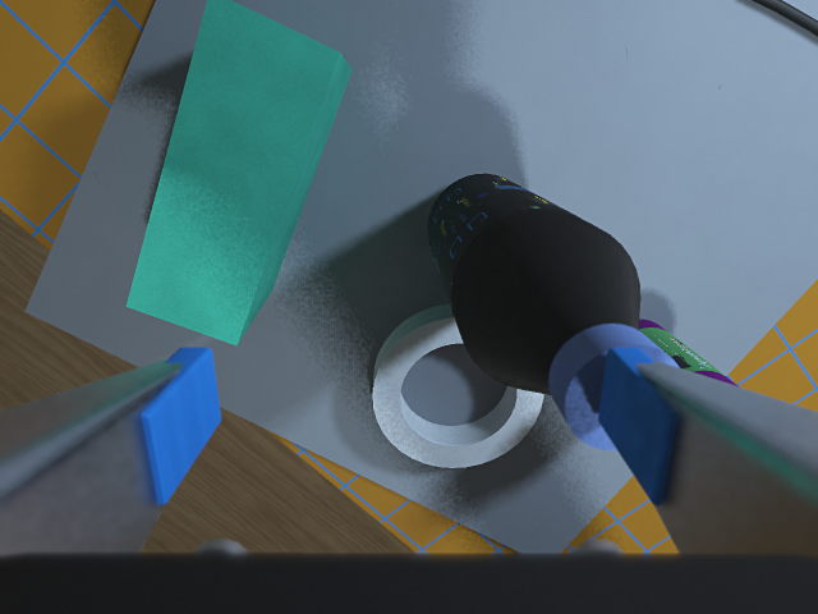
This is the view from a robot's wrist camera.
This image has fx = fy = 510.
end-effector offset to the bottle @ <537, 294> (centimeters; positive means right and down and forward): (3.8, -1.1, 3.7)
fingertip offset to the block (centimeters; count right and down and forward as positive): (-7.4, -4.2, 11.5)
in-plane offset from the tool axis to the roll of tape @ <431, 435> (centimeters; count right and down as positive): (1.5, 13.7)
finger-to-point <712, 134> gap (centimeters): 28.1
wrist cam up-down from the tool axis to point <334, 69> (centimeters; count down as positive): -8.2
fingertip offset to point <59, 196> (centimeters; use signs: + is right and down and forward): (-20.6, -2.2, 19.5)
